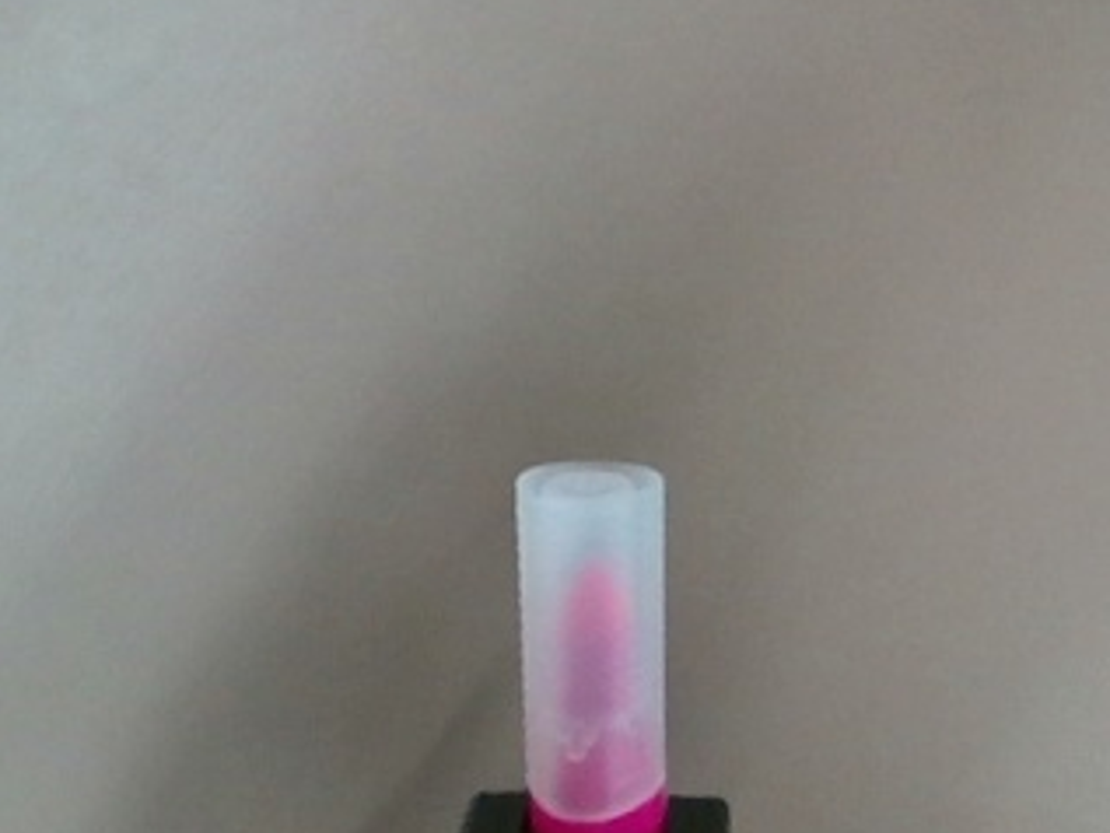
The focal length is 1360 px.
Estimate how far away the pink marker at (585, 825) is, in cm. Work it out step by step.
Real size ≈ 1.4 cm
Opposite edges: (534, 826), (663, 825)
Apparent size = sqrt((663 - 534)^2 + (826 - 825)^2) = 129 px
Depth = focal length * real size / apparent size = 1360 * 1.4 / 129 = 14.8 cm
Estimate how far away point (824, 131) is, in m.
0.425
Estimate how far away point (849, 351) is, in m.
0.432
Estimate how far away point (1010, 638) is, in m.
0.459
